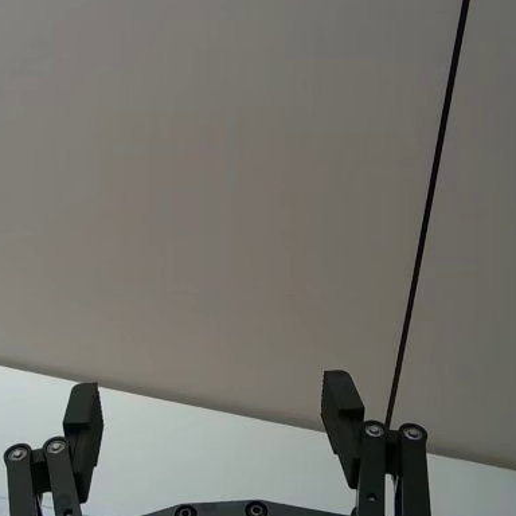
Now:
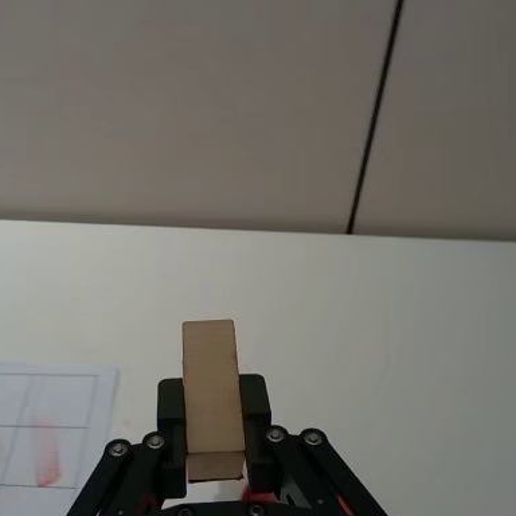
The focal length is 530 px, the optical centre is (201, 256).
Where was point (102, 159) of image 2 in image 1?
[181, 348]
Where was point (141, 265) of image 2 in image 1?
[197, 441]
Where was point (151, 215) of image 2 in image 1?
[212, 401]
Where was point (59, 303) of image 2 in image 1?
[123, 461]
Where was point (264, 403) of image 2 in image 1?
on the gripper
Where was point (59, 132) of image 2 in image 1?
[152, 322]
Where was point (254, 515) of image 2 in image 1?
on the gripper
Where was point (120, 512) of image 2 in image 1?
on the gripper
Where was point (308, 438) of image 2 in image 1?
on the gripper
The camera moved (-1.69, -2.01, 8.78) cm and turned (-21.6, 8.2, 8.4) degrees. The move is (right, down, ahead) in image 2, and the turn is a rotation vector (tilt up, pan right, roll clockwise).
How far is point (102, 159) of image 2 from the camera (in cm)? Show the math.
In image 1: (181, 348)
Lens distortion: small
Corrected for the turn = (181, 348) rotated by (21.6, -8.2, -8.4) degrees = (102, 154)
Parallax in y = 154 - 159 = -5 px, too small to triangulate
Estimated depth: about 41.0 cm
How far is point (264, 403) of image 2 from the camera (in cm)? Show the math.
In image 1: it moves with the camera, so can't triangulate
Estimated depth: about 15.7 cm
